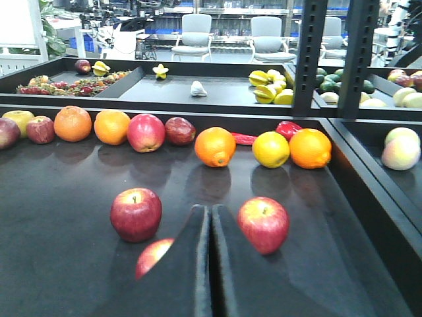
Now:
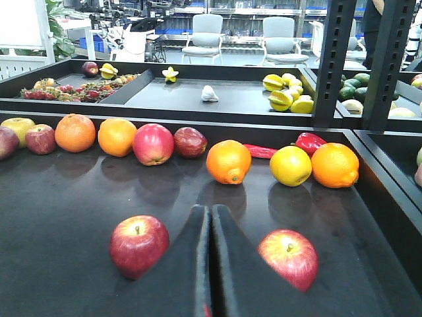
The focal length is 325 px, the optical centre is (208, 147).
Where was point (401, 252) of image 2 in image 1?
[362, 217]
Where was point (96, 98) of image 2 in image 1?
[90, 94]
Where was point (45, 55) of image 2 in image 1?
[39, 53]
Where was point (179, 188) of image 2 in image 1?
[170, 171]
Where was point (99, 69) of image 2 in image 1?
[92, 67]
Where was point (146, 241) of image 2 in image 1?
[142, 207]
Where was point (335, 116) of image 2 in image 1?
[312, 106]
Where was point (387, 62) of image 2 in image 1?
[356, 56]
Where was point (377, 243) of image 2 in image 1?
[343, 211]
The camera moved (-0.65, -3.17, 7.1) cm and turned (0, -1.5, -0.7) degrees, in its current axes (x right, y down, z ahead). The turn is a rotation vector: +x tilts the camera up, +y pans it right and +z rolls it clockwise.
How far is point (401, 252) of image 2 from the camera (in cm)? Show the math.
Same point in image 1: (362, 217)
Lens distortion: small
Corrected for the turn = (362, 217) rotated by (0, 1.5, 0.7) degrees = (372, 220)
Disparity in y = 220 − 252 = -32 px
Pixels from centre = 220 − 147 = 73 px
Depth = (focal length × move down − pixels from centre × move ahead) ÷ disparity = (325 × (-3.17) − 73 × 7.1) ÷ (-32) = (-1030.25 − 518.3) ÷ (-32) = -1548.55 ÷ (-32) = 48.4 cm
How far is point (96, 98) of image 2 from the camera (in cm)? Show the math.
Same point in image 1: (90, 94)
Lens distortion: small
Corrected for the turn = (90, 94) rotated by (0, 1.5, 0.7) degrees = (100, 93)
Disparity in y = 93 − 98 = -5 px, too small to triangulate
Estimated depth ≈ 124.5 cm
